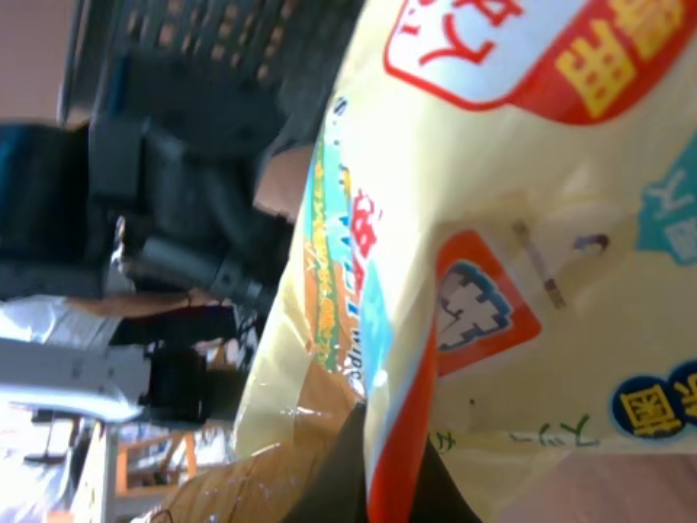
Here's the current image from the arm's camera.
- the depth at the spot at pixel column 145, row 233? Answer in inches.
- 9.0 in.
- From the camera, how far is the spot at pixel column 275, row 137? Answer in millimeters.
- 216 mm.
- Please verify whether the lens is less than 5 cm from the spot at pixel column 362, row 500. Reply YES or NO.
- NO.
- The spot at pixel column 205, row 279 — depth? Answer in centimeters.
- 24.6 cm.
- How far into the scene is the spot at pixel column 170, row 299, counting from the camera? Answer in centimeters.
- 26.4 cm.
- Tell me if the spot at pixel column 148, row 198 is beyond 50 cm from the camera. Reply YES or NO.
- NO.
